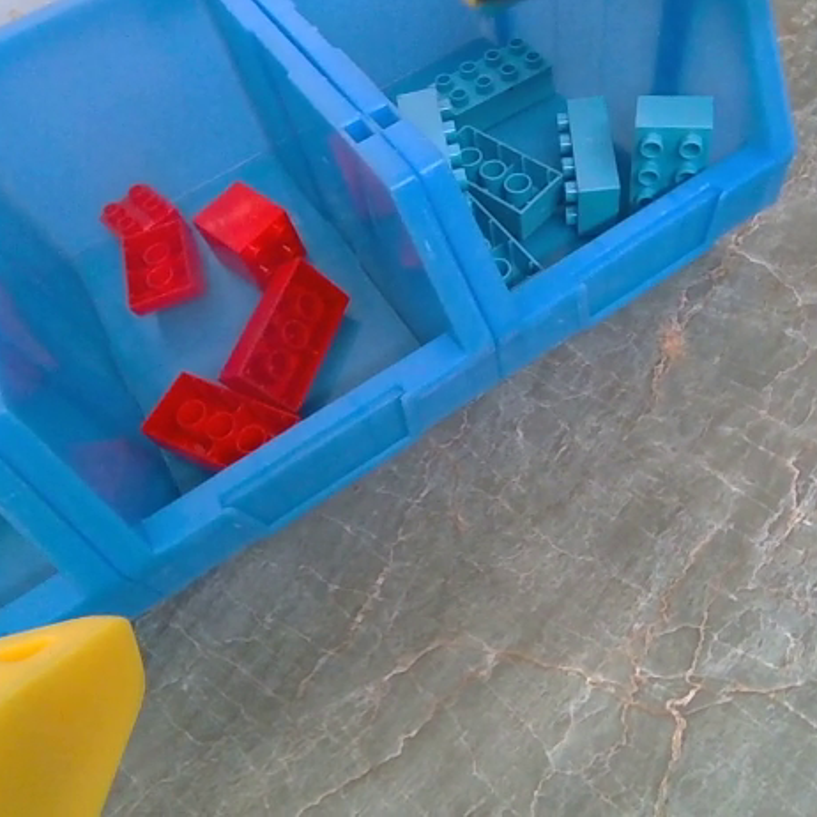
Suppose something hits the light blue brick at (x=591, y=170) on the side opposite the red lego brick at (x=292, y=329). Does the light blue brick at (x=591, y=170) move left or right in the image? left
If the light blue brick at (x=591, y=170) and the red lego brick at (x=292, y=329) were accidentally swapped, on which side of the light blue brick at (x=591, y=170) would the red lego brick at (x=292, y=329) then be, right or left? right
